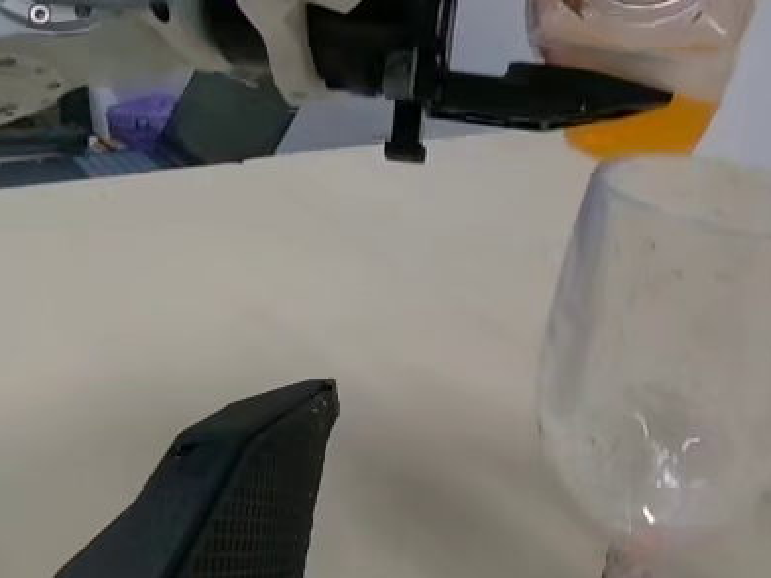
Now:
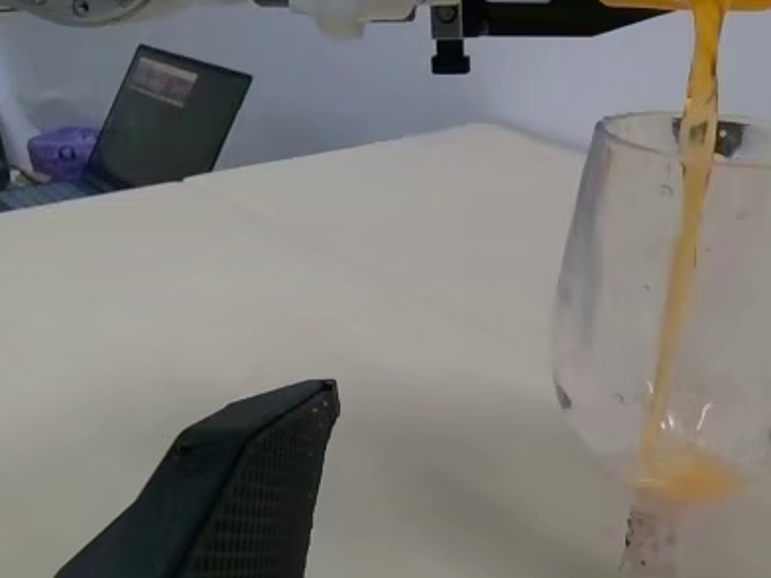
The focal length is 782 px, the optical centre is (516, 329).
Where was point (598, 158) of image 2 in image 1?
[593, 203]
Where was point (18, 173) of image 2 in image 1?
[96, 140]
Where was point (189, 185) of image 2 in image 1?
[242, 169]
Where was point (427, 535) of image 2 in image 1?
[422, 542]
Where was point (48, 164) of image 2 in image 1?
[124, 133]
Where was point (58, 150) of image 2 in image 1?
[134, 120]
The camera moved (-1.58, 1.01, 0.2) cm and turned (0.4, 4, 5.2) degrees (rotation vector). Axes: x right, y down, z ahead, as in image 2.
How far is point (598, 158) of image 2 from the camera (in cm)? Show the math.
Match in image 1: (593, 203)
Lens distortion: small
Corrected for the turn = (593, 203) rotated by (-0.4, -4, -5.2) degrees = (527, 205)
Shift in x = 527 - 598 = -71 px
Pixels from centre = 527 - 516 = 11 px
Depth = (focal length * move right - pixels from centre * move ahead) / shift = (782 * (-1.58) - 11 * 0.2) / (-71) = (-1235.56 - 2.2) / (-71) = -1237.76 / (-71) = 17.4 cm
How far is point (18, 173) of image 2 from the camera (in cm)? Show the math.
Match in image 1: (96, 140)
Lens distortion: small
Corrected for the turn = (96, 140) rotated by (-0.4, -4, -5.2) degrees = (7, 181)
Shift in x = 7 - 18 = -11 px
Pixels from centre = 7 - 516 = -509 px
Depth = (focal length * move right - pixels from centre * move ahead) / shift = (782 * (-1.58) - (-509) * 0.2) / (-11) = (-1235.56 - (-101.8)) / (-11) = -1133.76 / (-11) = 103.1 cm
